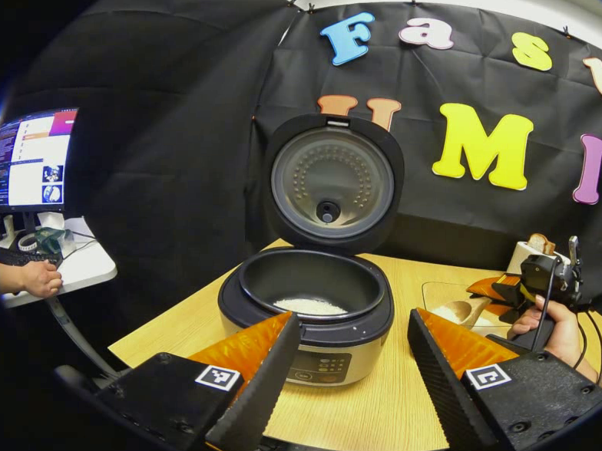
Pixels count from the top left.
which farther the spot at (409,102) or the spot at (304,42) = the spot at (304,42)
sensor-to-spot at (467,104) distance = 55 cm
direct distance the spot at (296,97)–the spot at (467,104) = 63 cm
depth of the spot at (440,363) = 7 cm
camera proximity the spot at (262,70) vs the spot at (365,150) = the spot at (365,150)
measured distance the spot at (304,42) to the spot at (262,70) = 24 cm
the spot at (296,97) observed depth = 84 cm
